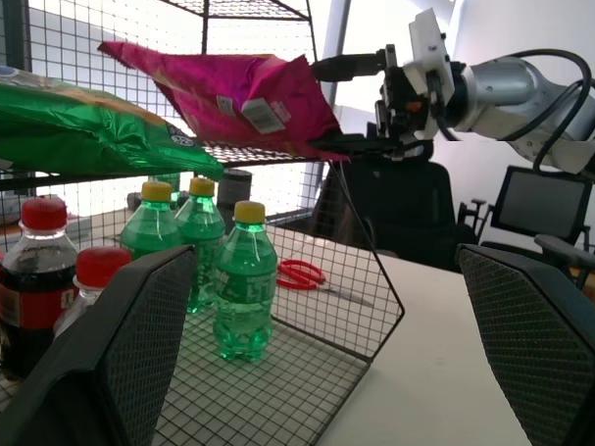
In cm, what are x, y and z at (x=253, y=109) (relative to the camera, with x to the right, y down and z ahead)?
(-3.4, -8.6, 29.2)

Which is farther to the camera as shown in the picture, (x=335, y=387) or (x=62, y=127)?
(x=335, y=387)

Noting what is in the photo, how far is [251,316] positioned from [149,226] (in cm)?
13.6

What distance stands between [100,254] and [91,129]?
0.104 metres

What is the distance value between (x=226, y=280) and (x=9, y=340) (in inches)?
7.05

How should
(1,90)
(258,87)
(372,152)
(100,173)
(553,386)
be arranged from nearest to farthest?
(553,386) → (1,90) → (100,173) → (258,87) → (372,152)

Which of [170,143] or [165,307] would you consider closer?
[165,307]

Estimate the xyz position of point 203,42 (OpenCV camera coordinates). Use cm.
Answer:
(-12.3, -23.5, 49.6)

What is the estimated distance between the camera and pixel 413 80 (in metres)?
0.332

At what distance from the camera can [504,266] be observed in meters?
0.084

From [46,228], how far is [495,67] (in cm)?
40.7

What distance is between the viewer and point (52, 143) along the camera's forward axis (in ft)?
0.513

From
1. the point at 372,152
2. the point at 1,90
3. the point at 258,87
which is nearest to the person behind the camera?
the point at 1,90

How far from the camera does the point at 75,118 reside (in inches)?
6.30

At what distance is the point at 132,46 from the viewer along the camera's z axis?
314mm

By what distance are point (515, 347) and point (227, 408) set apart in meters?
0.303

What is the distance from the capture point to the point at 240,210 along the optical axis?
36.6cm

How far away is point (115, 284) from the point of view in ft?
0.237

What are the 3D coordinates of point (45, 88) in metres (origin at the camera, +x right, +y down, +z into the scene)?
(-0.107, -0.057, 0.161)

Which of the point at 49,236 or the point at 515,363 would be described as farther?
the point at 49,236

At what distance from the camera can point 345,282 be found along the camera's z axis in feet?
2.056

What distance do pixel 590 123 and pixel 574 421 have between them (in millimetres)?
383

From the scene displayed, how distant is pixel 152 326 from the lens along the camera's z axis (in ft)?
0.241
